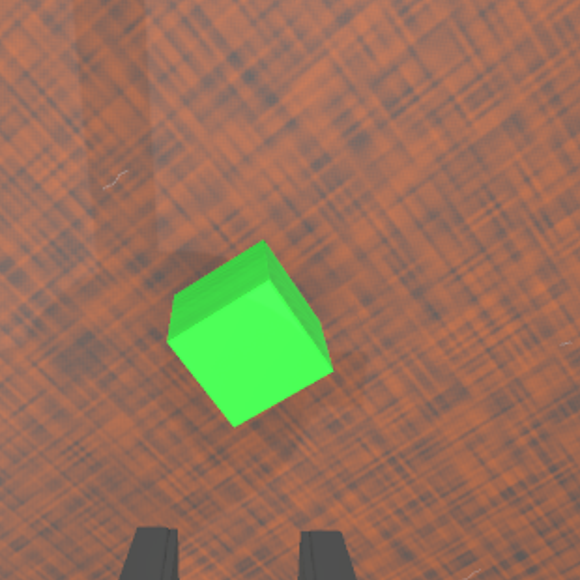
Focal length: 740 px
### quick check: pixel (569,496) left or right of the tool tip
I'd say right.

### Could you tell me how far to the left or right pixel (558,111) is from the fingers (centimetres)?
10.8 centimetres right, more or less.

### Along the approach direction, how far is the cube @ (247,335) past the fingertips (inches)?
3.4 inches or so.

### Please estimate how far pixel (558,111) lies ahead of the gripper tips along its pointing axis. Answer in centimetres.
13.0 centimetres more.

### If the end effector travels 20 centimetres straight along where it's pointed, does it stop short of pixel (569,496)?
No.

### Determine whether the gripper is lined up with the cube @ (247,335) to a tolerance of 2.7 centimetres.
Yes.

